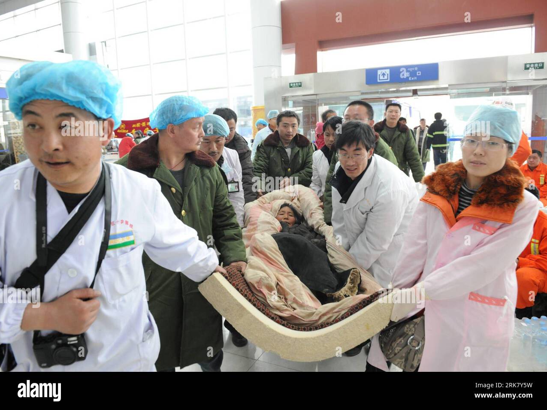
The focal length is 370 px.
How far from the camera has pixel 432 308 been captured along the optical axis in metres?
1.63

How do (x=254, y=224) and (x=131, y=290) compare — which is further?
(x=254, y=224)

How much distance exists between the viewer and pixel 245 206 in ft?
12.0

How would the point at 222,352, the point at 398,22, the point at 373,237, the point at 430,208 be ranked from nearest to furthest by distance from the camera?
the point at 430,208 → the point at 222,352 → the point at 373,237 → the point at 398,22

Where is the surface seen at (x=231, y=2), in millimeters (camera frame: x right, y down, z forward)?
(-1266, -6108, 11240)

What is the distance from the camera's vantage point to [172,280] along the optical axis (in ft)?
5.69

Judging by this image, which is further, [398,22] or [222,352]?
[398,22]

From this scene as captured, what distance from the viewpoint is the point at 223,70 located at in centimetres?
1169

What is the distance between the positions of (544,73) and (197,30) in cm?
936

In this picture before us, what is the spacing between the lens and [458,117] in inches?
324

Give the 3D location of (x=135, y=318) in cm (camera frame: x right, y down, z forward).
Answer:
(-40, 33, 109)

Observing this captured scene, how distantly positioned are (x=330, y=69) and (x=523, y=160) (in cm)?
950

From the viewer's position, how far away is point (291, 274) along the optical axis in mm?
2466

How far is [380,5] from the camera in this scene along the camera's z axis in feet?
31.2

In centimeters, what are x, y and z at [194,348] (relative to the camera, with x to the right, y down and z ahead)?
(-38, 69, 179)

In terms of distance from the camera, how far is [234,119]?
4.09m

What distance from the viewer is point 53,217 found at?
0.93 meters

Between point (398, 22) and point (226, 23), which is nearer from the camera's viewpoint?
point (398, 22)

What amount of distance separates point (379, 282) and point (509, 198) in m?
1.27

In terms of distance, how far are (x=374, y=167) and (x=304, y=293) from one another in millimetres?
925

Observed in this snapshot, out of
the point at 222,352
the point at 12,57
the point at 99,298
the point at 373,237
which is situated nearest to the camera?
the point at 99,298

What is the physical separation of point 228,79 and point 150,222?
1127 centimetres

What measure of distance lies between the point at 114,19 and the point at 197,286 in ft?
47.1
